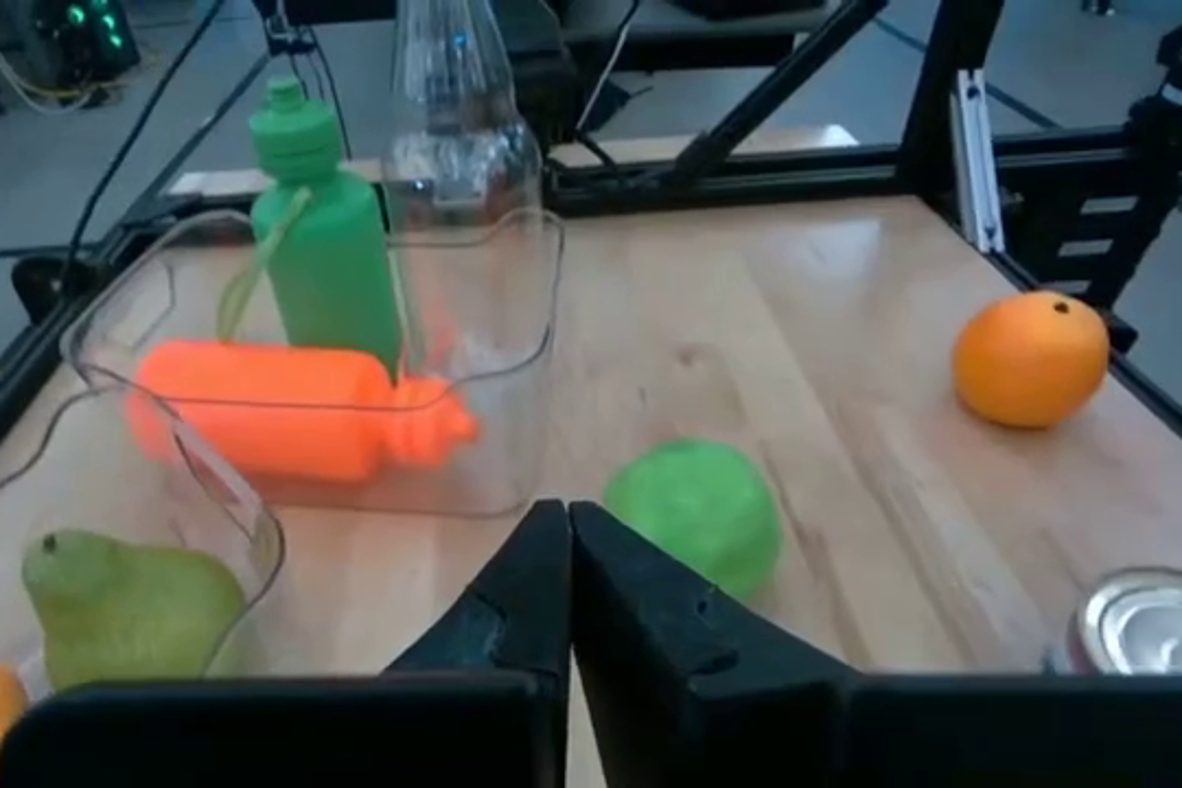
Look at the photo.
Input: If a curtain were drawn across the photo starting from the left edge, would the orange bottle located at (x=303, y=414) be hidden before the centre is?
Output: Yes
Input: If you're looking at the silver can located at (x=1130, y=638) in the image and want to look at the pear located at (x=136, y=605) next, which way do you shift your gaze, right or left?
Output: Left
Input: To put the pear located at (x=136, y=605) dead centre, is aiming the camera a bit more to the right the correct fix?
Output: No
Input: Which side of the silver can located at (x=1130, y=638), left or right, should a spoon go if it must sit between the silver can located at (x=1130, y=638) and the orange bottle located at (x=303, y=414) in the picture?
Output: Left
